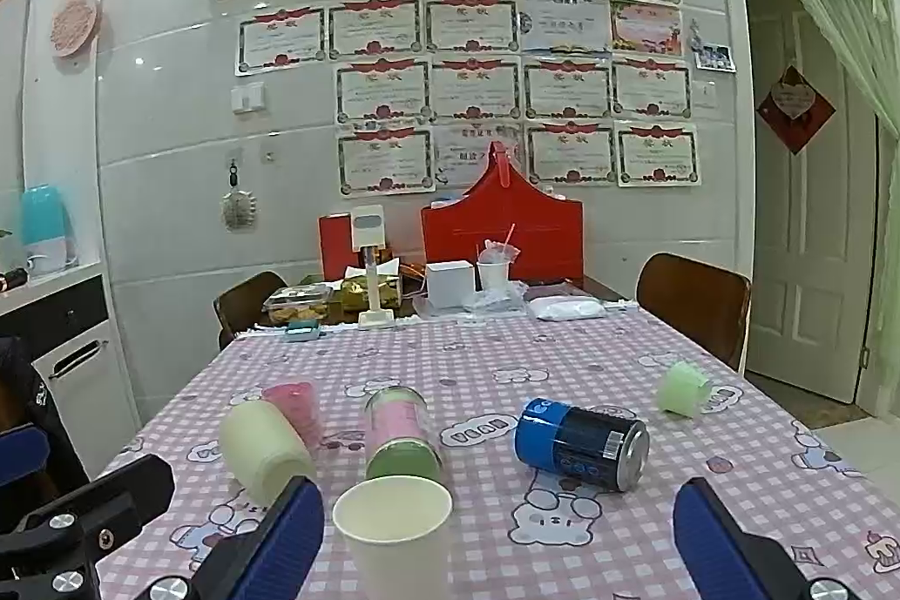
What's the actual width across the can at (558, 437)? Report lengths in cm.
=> about 6.0 centimetres
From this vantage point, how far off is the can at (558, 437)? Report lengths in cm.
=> about 46.7 centimetres
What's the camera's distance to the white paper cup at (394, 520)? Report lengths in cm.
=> about 34.1 centimetres
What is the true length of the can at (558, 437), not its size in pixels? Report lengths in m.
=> about 0.120 metres
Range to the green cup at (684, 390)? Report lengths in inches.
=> about 22.6 inches
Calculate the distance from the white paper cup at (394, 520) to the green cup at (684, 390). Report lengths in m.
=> about 0.368 metres
